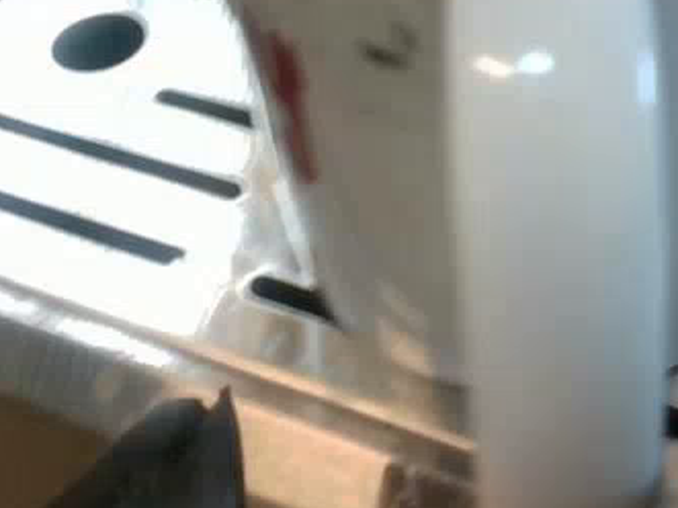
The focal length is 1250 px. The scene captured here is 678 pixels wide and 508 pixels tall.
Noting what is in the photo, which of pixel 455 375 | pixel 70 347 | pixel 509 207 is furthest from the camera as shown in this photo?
pixel 70 347

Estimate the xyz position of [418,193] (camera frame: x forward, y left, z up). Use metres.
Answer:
(0.148, -0.009, 0.007)

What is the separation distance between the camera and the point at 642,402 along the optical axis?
105 millimetres

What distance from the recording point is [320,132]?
0.15 metres

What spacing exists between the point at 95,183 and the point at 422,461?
8.3 centimetres

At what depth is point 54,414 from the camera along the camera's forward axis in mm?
195

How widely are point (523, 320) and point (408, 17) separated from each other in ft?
0.14

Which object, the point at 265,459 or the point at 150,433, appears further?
the point at 265,459

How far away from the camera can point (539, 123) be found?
9.6 cm

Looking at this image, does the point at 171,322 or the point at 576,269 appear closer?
the point at 576,269

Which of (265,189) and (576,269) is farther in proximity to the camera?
(265,189)

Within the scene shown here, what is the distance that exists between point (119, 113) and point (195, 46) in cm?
2.1

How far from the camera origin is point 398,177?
0.15 m

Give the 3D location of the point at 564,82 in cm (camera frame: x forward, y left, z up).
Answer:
(9.7, -1.8, 1.3)

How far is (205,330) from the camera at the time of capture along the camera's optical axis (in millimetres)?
195

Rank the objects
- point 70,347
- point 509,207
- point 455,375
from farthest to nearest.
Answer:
point 70,347
point 455,375
point 509,207

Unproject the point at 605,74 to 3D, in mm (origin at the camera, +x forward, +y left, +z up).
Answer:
(97, -21, 14)

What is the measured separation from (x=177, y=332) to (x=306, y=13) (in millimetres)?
74

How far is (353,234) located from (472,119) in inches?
2.57

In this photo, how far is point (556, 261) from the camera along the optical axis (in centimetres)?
9.8

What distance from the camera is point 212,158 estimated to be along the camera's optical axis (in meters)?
0.22

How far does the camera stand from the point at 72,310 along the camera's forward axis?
203mm
